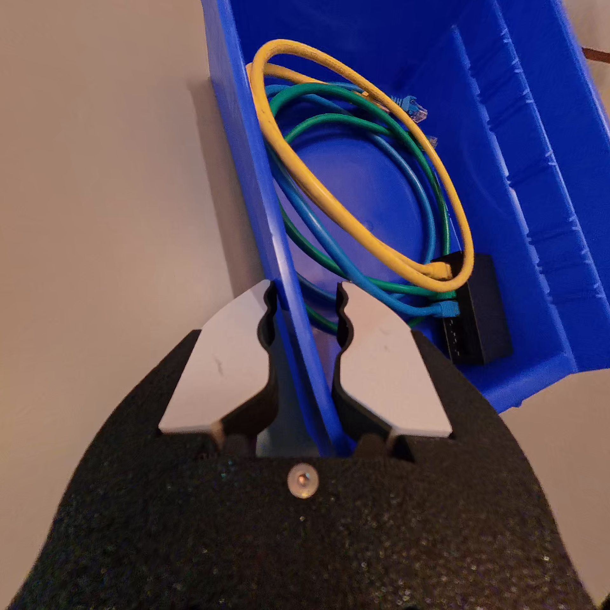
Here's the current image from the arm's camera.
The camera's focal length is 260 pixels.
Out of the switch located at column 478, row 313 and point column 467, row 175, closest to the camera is the switch located at column 478, row 313.
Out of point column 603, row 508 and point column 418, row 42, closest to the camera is point column 418, row 42.
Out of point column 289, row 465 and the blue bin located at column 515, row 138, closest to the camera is point column 289, row 465.
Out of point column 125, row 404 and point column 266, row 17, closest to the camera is point column 125, row 404.
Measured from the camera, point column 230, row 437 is 59 millimetres away.
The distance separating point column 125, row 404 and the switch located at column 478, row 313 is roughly 211 millimetres.
